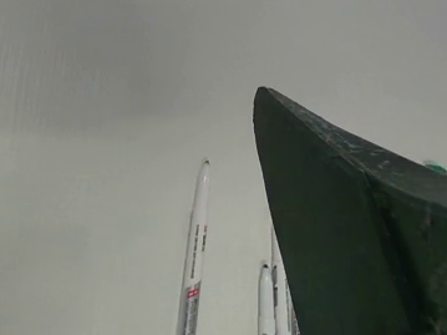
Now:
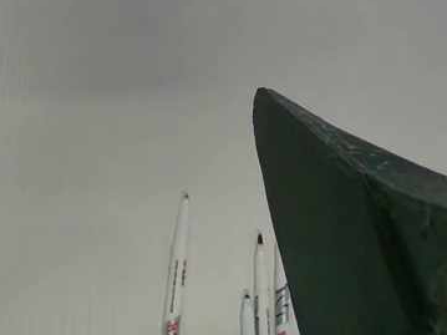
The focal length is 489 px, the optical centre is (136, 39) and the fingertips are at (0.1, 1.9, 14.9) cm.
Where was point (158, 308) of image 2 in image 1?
[178, 274]
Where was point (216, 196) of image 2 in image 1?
[235, 164]
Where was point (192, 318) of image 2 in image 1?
[212, 284]
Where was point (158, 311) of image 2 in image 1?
[178, 277]
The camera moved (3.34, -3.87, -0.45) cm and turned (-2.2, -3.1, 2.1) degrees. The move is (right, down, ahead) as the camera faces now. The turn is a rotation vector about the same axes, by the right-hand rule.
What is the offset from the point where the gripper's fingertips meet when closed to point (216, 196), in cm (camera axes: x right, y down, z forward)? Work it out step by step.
In image 1: (235, 164)
Lens distortion: small
Without the rotation = (235, 164) rotated by (2.2, 3.1, -2.1) degrees = (266, 141)
Parallax in y = 141 − 196 = -55 px
Pixels from centre = 141 − 39 = 102 px
Depth = (focal length × move down − pixels from centre × move ahead) / parallax = (489 × (-3.87) − 102 × (-0.45)) / (-55) = (-1892.43 − (-45.9)) / (-55) = -1846.53 / (-55) = 33.6 cm
Right of the camera = (x − centre x) × depth / focal length = (216 − 136) × 33.6 / 489 = 5.5 cm
Down from the camera = (y − centre y) × depth / focal length = (196 − 39) × 33.6 / 489 = 10.8 cm
Offset = (right, down, depth) − fingertips = (5.5, 10.8, 33.6) − (0.1, 1.9, 14.9) = (5.4, 8.9, 18.7) cm
Would closing now pinch that exact spot? no
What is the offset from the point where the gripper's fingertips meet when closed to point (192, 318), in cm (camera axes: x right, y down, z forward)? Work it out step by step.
In image 1: (212, 284)
Lens distortion: small
Without the rotation = (212, 284) rotated by (2.2, 3.1, -2.1) degrees = (246, 260)
Parallax in y = 260 − 318 = -58 px
Pixels from centre = 260 − 39 = 221 px
Depth = (focal length × move down − pixels from centre × move ahead) / parallax = (489 × (-3.87) − 221 × (-0.45)) / (-58) = (-1892.43 − (-99.45)) / (-58) = -1792.98 / (-58) = 30.9 cm
Right of the camera ≈ 3.6 cm
Down from the camera ≈ 17.8 cm
Offset = (right, down, depth) − fingertips = (3.6, 17.8, 30.9) − (0.1, 1.9, 14.9) = (3.5, 15.9, 16.0) cm
Would closing now pinch that exact spot? no
